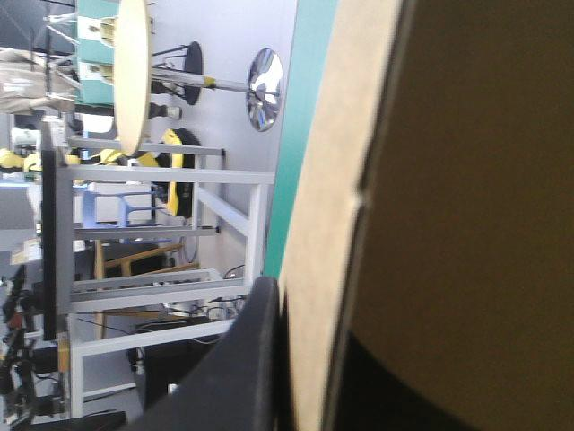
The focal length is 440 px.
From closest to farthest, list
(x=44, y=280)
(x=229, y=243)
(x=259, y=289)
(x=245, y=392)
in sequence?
1. (x=245, y=392)
2. (x=259, y=289)
3. (x=44, y=280)
4. (x=229, y=243)

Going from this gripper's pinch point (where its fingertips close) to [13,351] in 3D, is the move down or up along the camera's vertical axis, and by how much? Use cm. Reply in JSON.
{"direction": "down", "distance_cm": 57.8}

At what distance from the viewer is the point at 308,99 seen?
1.567ft

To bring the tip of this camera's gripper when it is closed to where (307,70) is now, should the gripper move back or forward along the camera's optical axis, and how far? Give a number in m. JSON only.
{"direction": "forward", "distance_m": 0.361}

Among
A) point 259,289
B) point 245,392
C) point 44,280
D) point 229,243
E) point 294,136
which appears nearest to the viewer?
point 245,392

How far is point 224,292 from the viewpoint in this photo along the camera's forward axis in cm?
212.0

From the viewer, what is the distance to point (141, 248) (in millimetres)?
3510

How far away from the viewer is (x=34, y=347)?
6.112 ft

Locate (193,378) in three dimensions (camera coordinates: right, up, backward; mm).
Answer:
(-15, -30, -72)

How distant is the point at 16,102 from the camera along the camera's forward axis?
2980mm

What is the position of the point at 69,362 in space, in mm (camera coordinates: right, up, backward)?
(-883, -700, -1852)

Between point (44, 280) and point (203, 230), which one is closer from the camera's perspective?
point (44, 280)

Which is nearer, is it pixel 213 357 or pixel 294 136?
pixel 213 357

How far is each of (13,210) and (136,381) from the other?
362.3cm

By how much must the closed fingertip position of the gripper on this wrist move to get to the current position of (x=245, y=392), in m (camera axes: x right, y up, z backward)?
(-0.007, 0.001, 0.053)

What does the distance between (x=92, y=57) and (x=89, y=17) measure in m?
0.248

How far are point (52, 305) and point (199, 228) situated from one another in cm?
145.4

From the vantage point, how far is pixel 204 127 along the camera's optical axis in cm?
319.9

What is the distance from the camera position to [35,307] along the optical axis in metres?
2.032

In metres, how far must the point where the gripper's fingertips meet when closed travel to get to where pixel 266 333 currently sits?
0.034

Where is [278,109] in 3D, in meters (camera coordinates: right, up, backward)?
(-0.025, 0.418, -2.222)

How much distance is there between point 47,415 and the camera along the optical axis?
77.45 inches

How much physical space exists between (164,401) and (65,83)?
3.438 meters

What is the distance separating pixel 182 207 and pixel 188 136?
1.815ft

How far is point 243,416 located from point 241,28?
2712 mm

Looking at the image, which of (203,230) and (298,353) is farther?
(203,230)

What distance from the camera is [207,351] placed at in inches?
88.52
